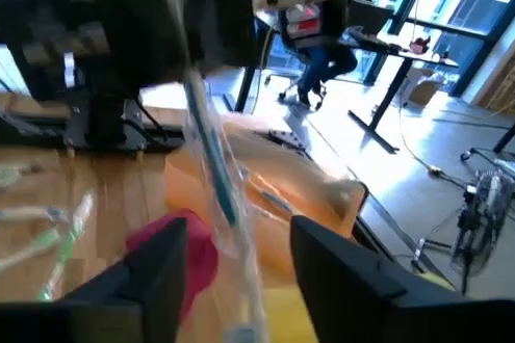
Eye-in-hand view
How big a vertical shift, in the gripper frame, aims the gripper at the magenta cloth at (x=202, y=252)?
down 17.2 cm

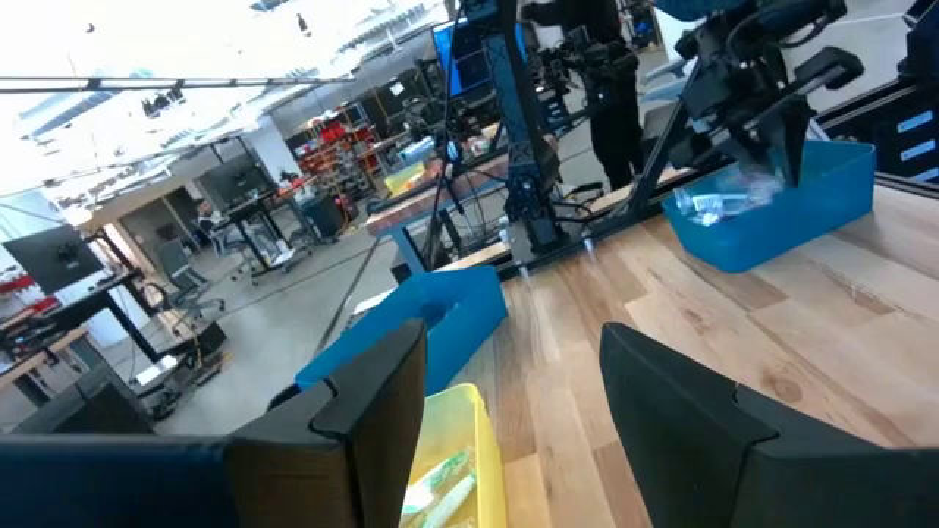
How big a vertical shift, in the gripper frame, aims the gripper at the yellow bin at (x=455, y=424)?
down 23.1 cm

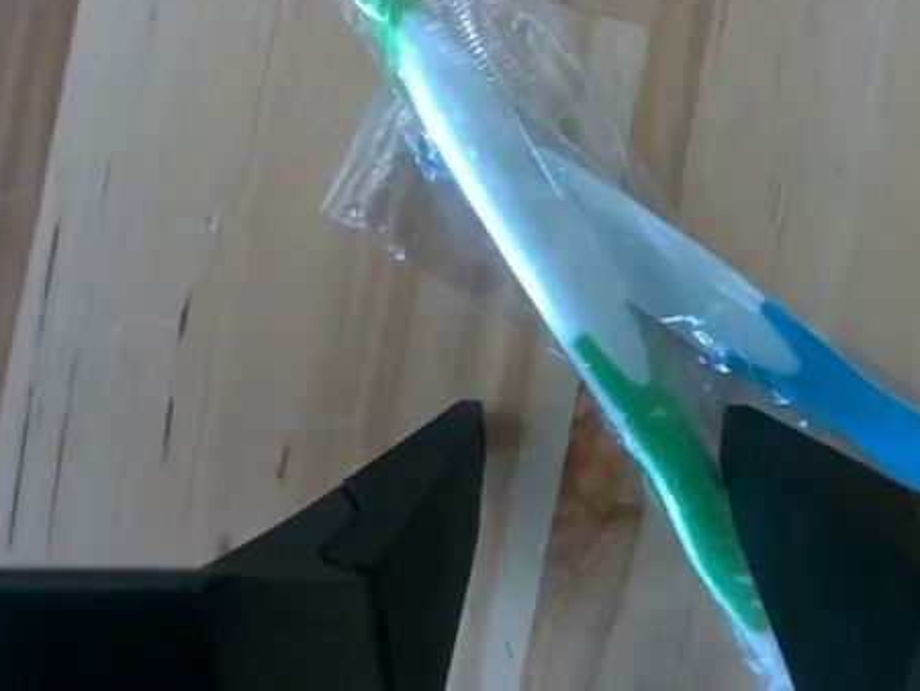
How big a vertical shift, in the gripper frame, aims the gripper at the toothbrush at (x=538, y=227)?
up 3.5 cm

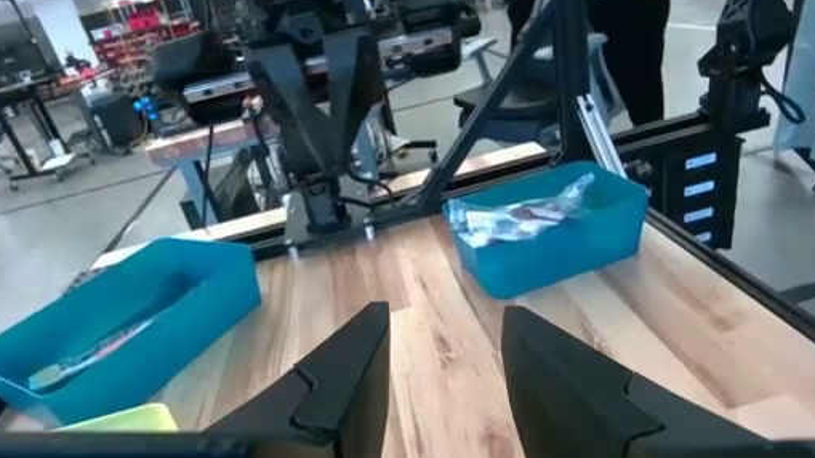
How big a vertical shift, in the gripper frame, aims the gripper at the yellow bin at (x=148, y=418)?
down 19.7 cm

